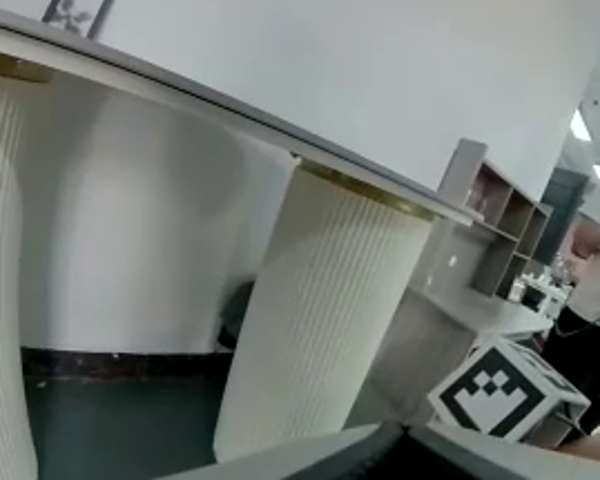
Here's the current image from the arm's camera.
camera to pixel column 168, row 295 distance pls 92.6 cm.
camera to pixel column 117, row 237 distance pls 81.4 cm.
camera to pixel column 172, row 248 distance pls 88.8 cm.
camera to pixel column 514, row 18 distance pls 107.8 cm.
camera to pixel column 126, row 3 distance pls 62.1 cm.
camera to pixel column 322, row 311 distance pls 56.6 cm.
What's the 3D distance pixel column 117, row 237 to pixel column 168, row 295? 20.8 cm.
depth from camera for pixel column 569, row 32 127.9 cm.
